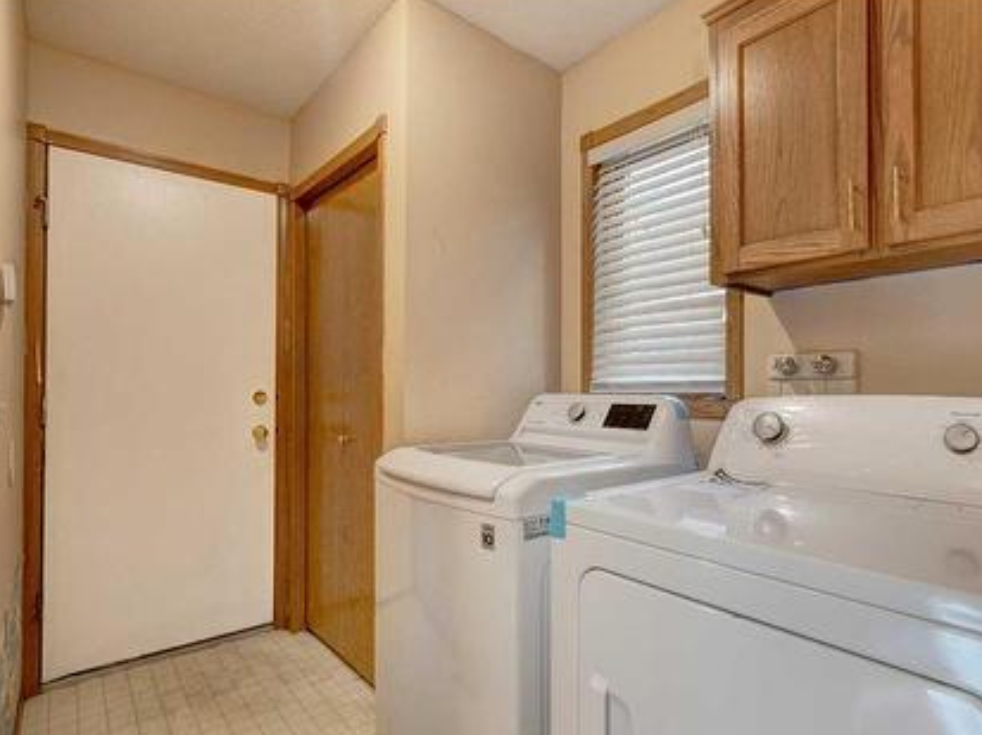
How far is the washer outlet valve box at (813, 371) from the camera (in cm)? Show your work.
Edge pixels: (768, 374), (859, 371)
Actual size ≈ 23.5 cm
Size in the image = sqrt((859 - 768)^2 + (374 - 371)^2) = 91 px
Focal length ≈ 570 px
Depth = focal length * actual size / size in the image = 570 * 23.5 / 91 = 147.2 cm
